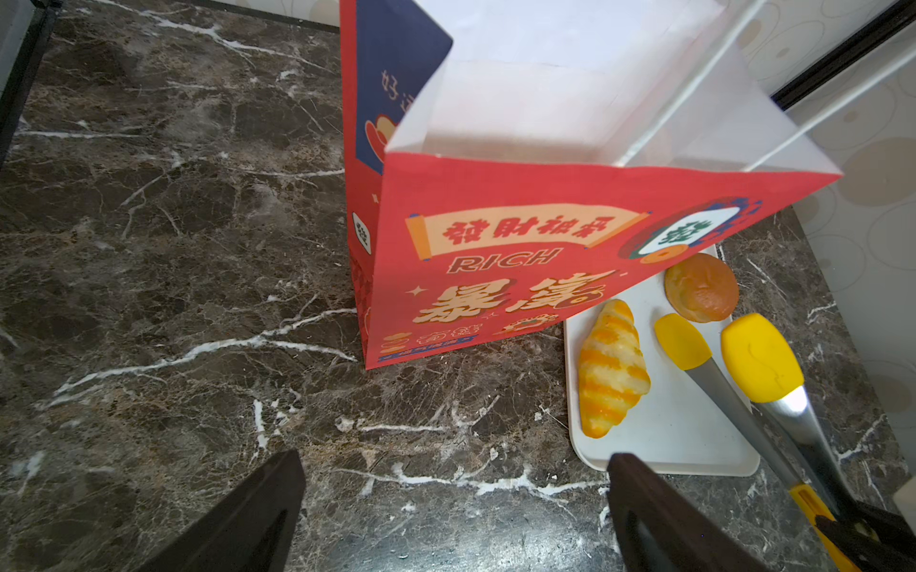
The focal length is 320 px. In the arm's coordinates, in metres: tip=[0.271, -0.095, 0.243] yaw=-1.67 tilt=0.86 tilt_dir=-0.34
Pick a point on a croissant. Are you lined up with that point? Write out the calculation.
Croissant: at (615, 382)
Going straight down, the gripper lands at: (390, 430)
Error right in the image ≈ 0.231 m
Error up in the image ≈ 0.041 m
Image right, in the arm's axes = (cos(yaw), sin(yaw)) = (cos(-1.67), sin(-1.67)) = (-0.099, -0.995)
Image up, in the arm's axes = (-sin(yaw), cos(yaw)) = (0.995, -0.099)
Move = error right × image right + error up × image up = 0.231 × (-0.099, -0.995) + 0.041 × (0.995, -0.099) = (0.018, -0.234) m
Target = tip + move = (0.271, -0.095) + (0.018, -0.234) = (0.289, -0.329) m
Length of the move = √(0.018² + (-0.234)²) = 0.235 m
Lined up (within 0.02 m)? 0.235 ≥ 0.02, so no
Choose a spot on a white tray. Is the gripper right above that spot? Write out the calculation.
White tray: at (675, 430)
Going straight down, the gripper lands at: (390, 430)
Error right in the image ≈ 0.347 m
Error up in the image ≈ -0.007 m
Image right, in the arm's axes = (cos(yaw), sin(yaw)) = (cos(-1.67), sin(-1.67)) = (-0.099, -0.995)
Image up, in the arm's axes = (-sin(yaw), cos(yaw)) = (0.995, -0.099)
Move = error right × image right + error up × image up = 0.347 × (-0.099, -0.995) + (-0.007) × (0.995, -0.099) = (-0.041, -0.345) m
Target = tip + move = (0.271, -0.095) + (-0.041, -0.345) = (0.230, -0.440) m
Length of the move = √((-0.041)² + (-0.345)²) = 0.347 m
Lined up (within 0.02 m)? 0.347 ≥ 0.02, so no
